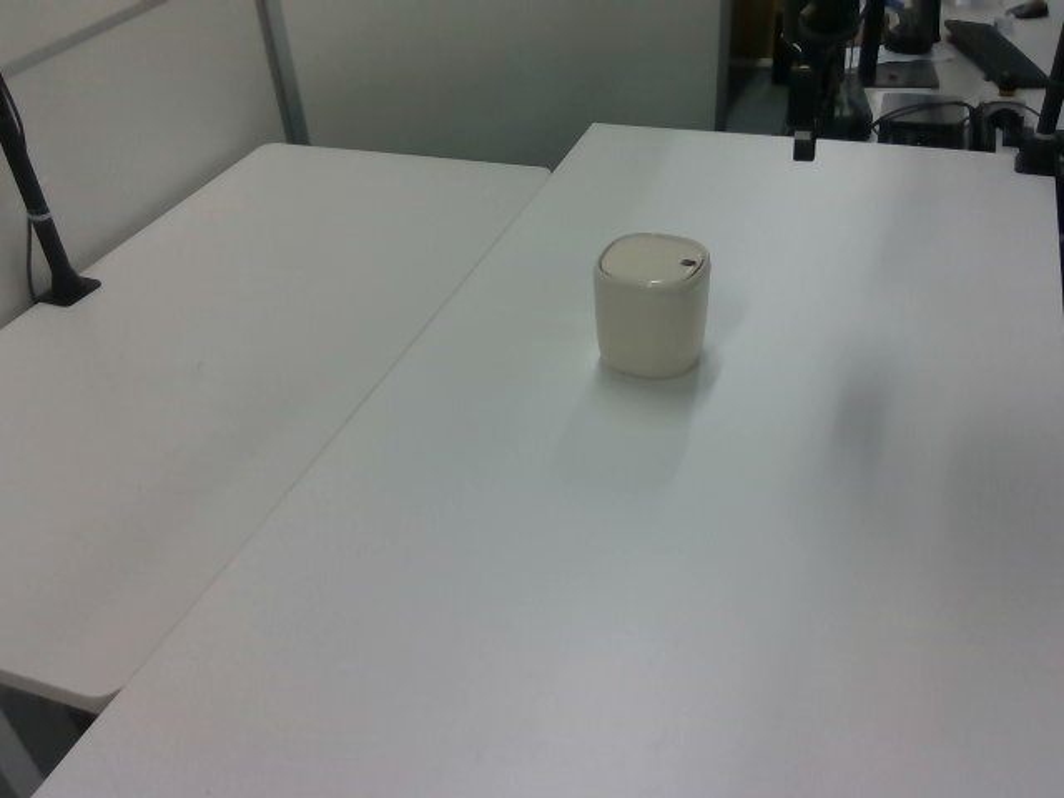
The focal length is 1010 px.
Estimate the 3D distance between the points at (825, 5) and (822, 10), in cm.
0.5
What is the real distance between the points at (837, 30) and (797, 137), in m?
0.108
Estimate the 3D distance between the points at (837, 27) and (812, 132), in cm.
10.3
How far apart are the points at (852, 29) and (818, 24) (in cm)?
3.7
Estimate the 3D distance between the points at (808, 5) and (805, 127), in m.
0.115
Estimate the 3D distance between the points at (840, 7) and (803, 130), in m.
0.120
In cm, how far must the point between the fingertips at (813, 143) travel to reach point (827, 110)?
4.9
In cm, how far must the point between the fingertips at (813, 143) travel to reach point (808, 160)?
4.9
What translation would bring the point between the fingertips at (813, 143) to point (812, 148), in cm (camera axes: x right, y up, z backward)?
-1.5, -1.7, 4.7
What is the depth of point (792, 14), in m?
1.009
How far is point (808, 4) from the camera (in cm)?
99.3
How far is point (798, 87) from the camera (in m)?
1.007
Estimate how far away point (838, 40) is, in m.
1.006
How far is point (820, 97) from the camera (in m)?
1.033
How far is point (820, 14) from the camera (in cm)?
99.1
